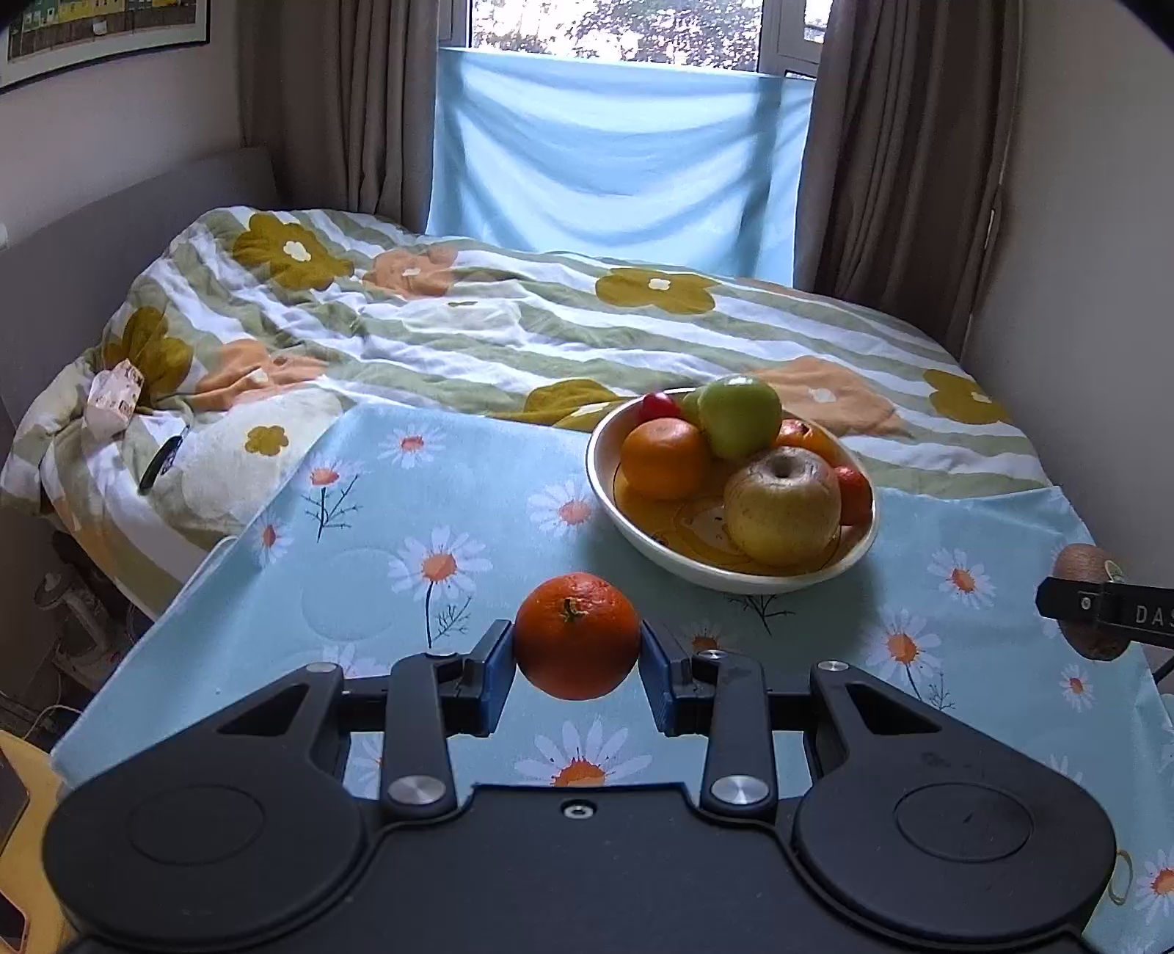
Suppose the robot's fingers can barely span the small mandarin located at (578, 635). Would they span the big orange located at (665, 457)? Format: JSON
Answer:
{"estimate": "no"}
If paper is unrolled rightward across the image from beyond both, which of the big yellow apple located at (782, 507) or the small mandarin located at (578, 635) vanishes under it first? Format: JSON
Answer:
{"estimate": "the small mandarin"}
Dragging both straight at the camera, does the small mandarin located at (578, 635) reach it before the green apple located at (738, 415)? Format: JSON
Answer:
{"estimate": "yes"}
